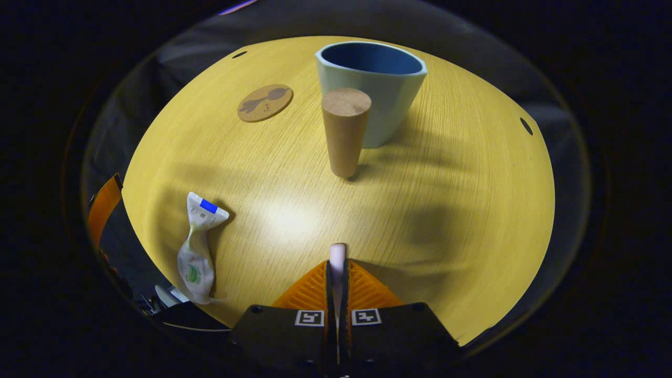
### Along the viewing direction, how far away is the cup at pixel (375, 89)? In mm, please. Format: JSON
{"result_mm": 80}

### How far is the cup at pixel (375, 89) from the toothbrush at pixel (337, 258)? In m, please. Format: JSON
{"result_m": 0.142}

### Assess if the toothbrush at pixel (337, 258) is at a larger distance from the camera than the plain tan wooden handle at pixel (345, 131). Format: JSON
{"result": true}

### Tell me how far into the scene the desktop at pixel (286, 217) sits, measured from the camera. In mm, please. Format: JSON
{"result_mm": 149}

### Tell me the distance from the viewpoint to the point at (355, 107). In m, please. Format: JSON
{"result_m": 0.061}

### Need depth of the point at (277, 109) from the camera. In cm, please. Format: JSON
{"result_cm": 17.6}

